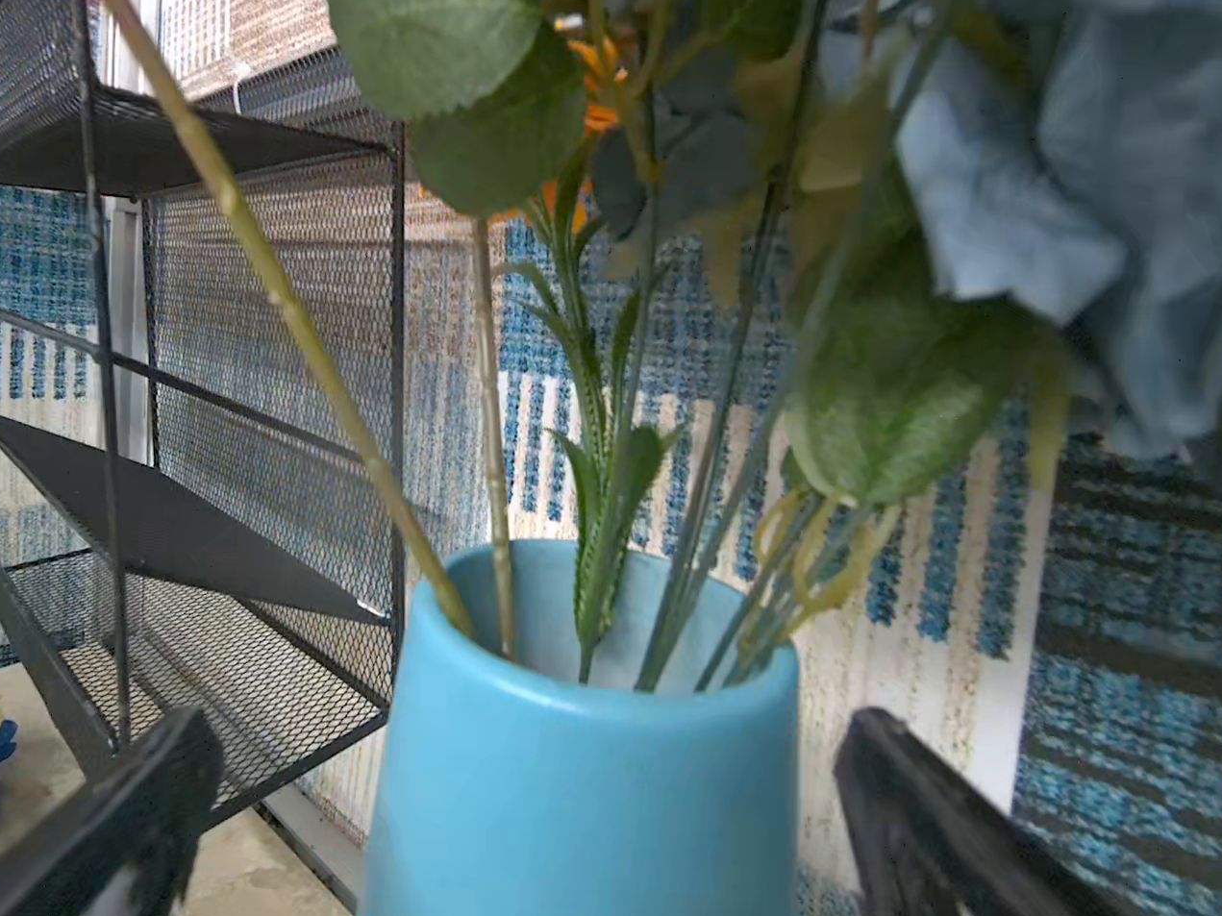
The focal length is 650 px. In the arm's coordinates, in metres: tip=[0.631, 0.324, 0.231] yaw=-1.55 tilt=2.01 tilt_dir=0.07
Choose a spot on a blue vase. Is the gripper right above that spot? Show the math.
Blue vase: at (586, 816)
Spot straight below the gripper: (521, 753)
Offset right in the picture: about 0.010 m
Offset up in the picture: about -0.005 m
Picture right, in the arm's axes = (cos(yaw), sin(yaw)) = (cos(-1.55), sin(-1.55)) = (0.021, -1.000)
Picture up, in the arm's axes = (-sin(yaw), cos(yaw)) = (1.000, 0.021)
Move = offset right * picture right + offset up * picture up = 0.010 * (0.021, -1.000) + (-0.005) * (1.000, 0.021) = (-0.005, -0.010) m
Target = tip + move = (0.631, 0.324) + (-0.005, -0.010) = (0.626, 0.314) m
Length of the move = sqrt((-0.005)^2 + (-0.010)^2) = 0.011 m
Lined up (within 0.02 m)? 0.011 < 0.02, so yes
